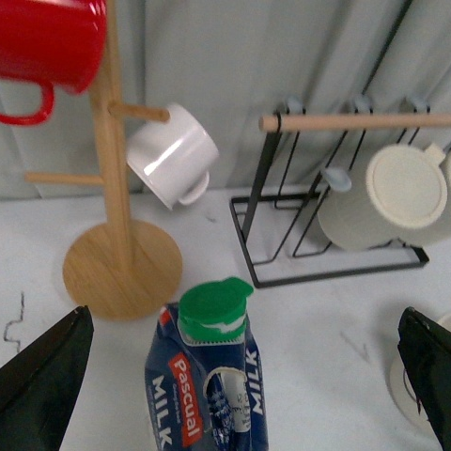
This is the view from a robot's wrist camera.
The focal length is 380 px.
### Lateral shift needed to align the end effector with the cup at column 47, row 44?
left: 3.3 inches

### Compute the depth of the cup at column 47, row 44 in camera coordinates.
7.0 inches

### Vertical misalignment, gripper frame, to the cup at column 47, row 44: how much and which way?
up: 2.3 inches

